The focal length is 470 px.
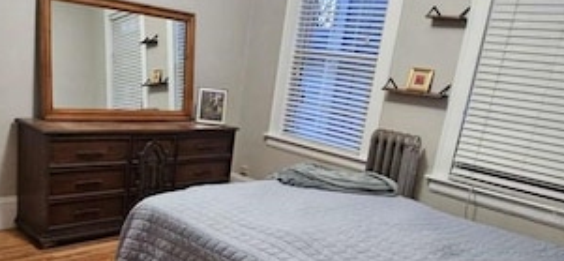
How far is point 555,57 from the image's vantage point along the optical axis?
267cm

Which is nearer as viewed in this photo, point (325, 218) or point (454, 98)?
point (325, 218)

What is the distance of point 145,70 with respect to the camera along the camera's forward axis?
3337 mm

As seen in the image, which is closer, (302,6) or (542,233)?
(542,233)

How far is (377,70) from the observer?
331 centimetres

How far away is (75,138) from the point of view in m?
2.64

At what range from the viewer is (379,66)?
330cm

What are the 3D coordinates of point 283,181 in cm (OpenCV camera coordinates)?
(0, 30, 274)

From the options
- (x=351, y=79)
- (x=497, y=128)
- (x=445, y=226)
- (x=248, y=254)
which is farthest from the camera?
(x=351, y=79)

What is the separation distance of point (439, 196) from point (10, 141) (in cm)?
269

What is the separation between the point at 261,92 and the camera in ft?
13.1

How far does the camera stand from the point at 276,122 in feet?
12.8

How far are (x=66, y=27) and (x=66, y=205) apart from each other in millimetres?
1109

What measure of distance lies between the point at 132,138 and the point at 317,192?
48.5 inches

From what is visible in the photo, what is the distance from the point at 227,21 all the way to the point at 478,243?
2637mm

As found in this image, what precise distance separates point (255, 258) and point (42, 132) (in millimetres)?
1626

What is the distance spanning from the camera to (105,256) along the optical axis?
8.70ft

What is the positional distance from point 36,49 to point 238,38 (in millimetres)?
1701

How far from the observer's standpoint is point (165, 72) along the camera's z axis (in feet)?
11.4

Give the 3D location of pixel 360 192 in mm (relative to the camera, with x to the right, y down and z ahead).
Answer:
(438, 366, 2741)

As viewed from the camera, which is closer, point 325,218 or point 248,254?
point 248,254

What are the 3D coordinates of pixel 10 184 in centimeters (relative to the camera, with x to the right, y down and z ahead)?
(-174, 34, 281)

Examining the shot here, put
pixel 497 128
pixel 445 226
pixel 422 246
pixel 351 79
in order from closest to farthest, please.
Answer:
1. pixel 422 246
2. pixel 445 226
3. pixel 497 128
4. pixel 351 79
